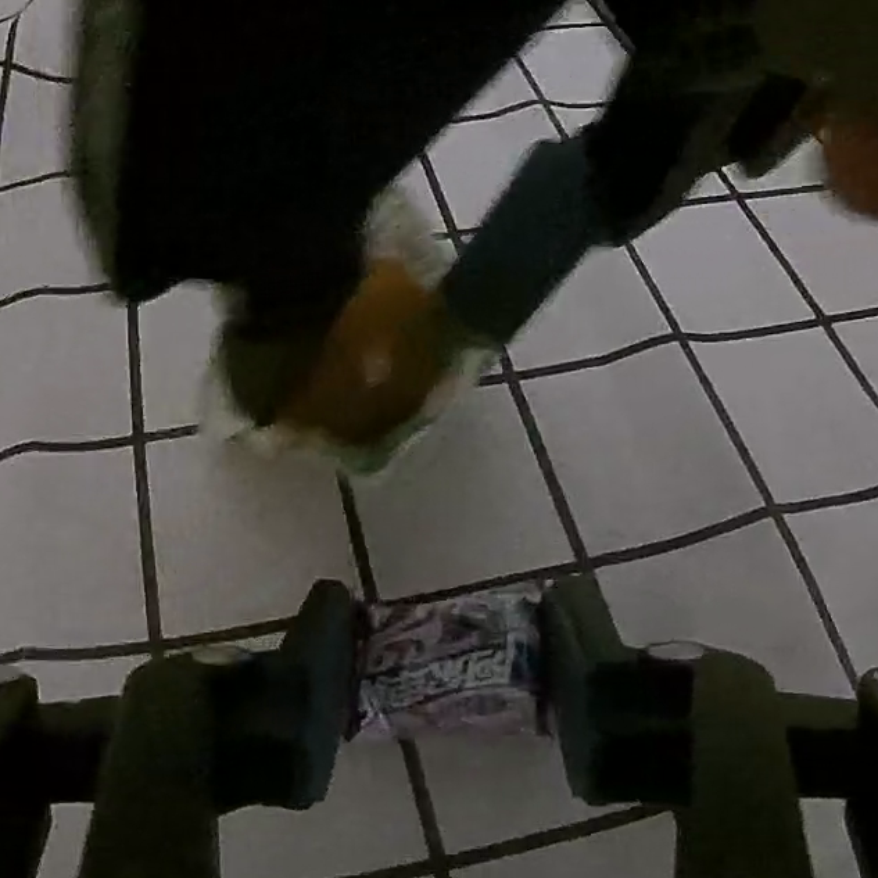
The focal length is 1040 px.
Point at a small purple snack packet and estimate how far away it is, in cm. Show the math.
Pixel: (461, 663)
Edges: (445, 601), (450, 730)
Apparent size = √((450 - 445)² + (730 - 601)²) = 129 px
Real size ≈ 1.8 cm
Depth = focal length · real size / apparent size = 1040 · 1.8 / 129 = 14.5 cm
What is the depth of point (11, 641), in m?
0.17
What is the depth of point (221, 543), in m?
0.19
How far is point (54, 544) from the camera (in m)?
0.19
